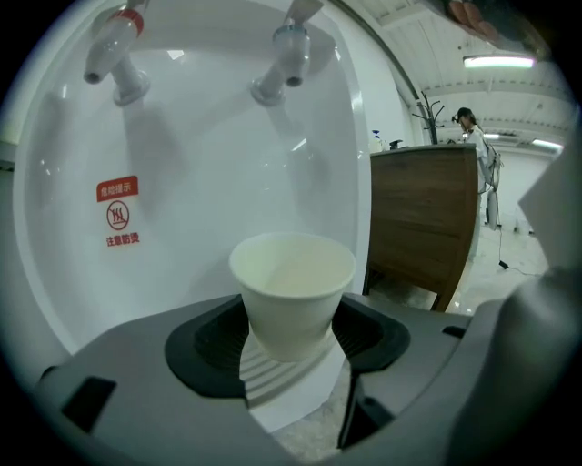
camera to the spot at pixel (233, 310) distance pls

~2.6in

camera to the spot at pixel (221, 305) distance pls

~2.4in

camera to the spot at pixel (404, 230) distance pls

~19.3in

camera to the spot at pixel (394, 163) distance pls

~17.5in

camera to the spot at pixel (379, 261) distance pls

~24.7in

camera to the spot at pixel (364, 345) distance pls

~2.1in

